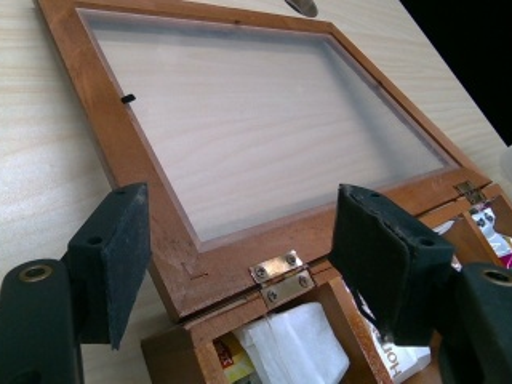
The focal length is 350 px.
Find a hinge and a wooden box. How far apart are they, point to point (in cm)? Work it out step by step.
Hinge: at (280, 276), depth ≈ 12.8 cm
Wooden box: at (245, 112), depth ≈ 23.8 cm
Gap across the image ≈ 8.5 cm
Depth gap = 23.8 - 12.8 = 11.0 cm
Straight-line distance = √(gap across the image² + depth gap²) = √(8.5² + 11.0²) = 13.9 cm
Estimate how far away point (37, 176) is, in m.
0.15
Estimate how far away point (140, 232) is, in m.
0.09
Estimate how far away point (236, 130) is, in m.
0.23
